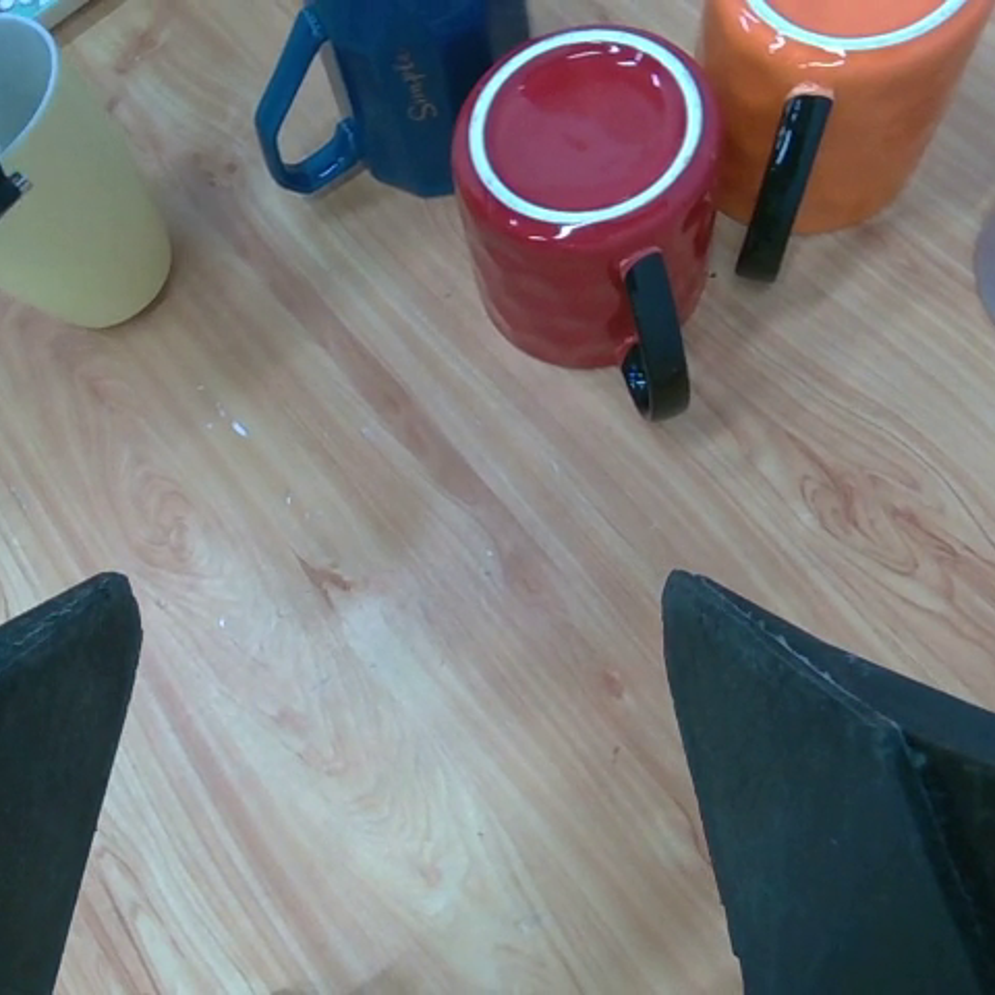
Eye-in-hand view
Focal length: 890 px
An arm moving in from the image's left side grabs the first object it reaches horizontally. Which is it, the red mug @ (589, 123) or the handle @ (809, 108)? Return JSON.
Answer:
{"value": "the red mug"}
If I'm facing the camera, should I look to my left or right of the handle to find the red mug @ (589, 123)? Return JSON.
Answer:
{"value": "right"}
